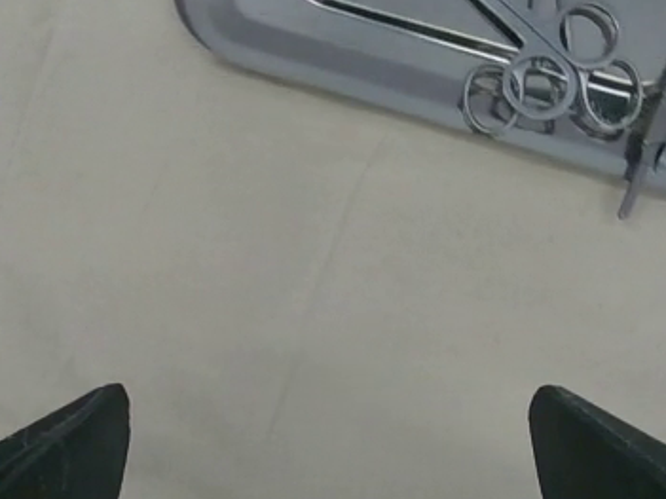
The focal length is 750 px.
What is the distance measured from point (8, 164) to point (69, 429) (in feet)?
0.744

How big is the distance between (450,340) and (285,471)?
0.281 ft

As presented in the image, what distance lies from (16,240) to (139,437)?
0.096m

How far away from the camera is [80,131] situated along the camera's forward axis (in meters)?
0.311

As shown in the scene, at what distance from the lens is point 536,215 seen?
0.974 ft

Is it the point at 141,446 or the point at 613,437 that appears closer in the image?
the point at 613,437

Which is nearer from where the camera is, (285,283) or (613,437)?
(613,437)

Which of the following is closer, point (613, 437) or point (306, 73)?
point (613, 437)

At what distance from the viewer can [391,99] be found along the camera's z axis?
0.988 feet

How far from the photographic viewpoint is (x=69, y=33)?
1.028 feet

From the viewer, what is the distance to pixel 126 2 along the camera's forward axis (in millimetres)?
312

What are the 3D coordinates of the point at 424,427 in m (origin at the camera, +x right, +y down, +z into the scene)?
(0.037, 0.072, 0.296)

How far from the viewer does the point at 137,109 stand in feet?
1.015

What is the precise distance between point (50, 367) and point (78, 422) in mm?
204

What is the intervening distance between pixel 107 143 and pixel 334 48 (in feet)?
0.328

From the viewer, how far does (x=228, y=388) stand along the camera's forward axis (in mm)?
302

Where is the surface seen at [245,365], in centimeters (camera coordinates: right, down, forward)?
(-3.6, 4.7, 30.2)

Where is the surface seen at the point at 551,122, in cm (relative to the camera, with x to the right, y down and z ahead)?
(8.5, -4.9, 29.5)

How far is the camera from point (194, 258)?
305 millimetres

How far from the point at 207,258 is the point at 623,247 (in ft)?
0.543

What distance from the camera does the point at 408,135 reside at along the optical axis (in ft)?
0.989
